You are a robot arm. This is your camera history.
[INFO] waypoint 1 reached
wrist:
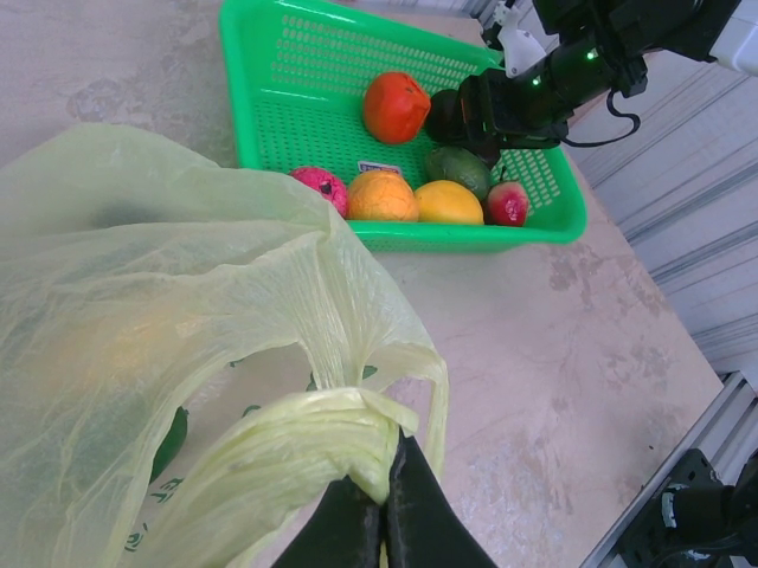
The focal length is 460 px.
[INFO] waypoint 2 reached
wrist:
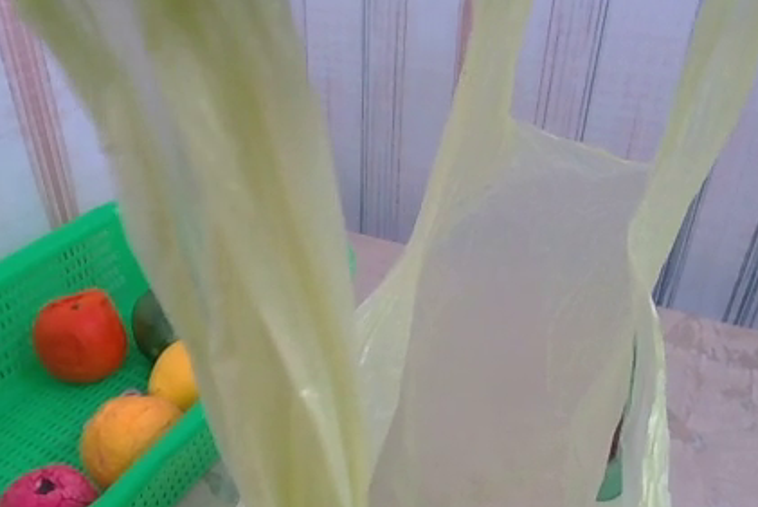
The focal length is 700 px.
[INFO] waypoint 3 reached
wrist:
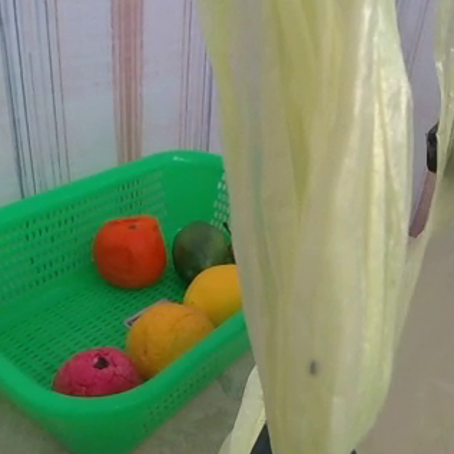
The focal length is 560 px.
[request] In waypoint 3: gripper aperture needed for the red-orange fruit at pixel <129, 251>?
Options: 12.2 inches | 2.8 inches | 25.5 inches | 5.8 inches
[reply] 2.8 inches
